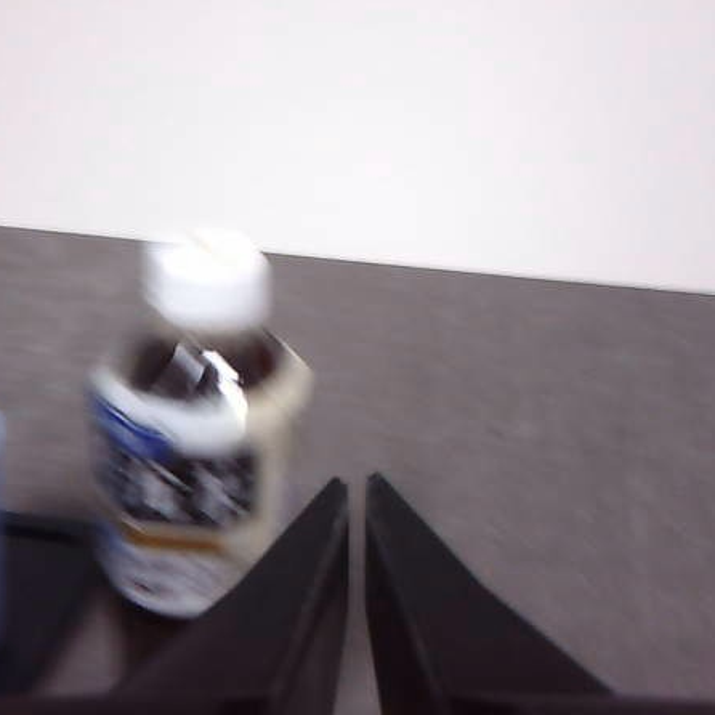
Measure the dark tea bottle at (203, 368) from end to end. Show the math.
Physical size ≈ 11.5 cm
Edges: (146, 608), (235, 235)
Size in pixels = √((235 − 146)² + (608 − 235)²) = 383 px
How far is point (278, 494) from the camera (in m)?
0.22
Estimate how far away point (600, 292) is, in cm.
71.8
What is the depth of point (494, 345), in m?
0.60
